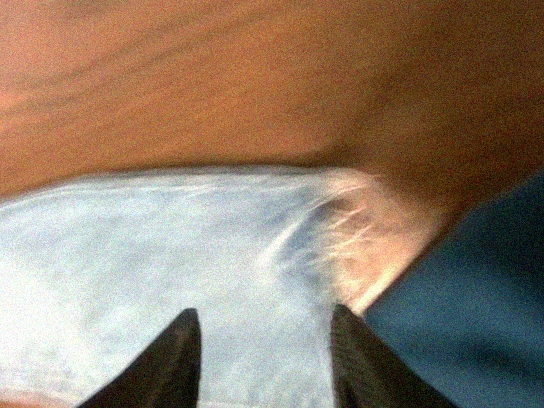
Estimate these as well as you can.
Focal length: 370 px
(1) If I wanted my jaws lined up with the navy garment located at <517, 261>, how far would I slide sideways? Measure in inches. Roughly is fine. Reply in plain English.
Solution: 3 inches right, more or less.
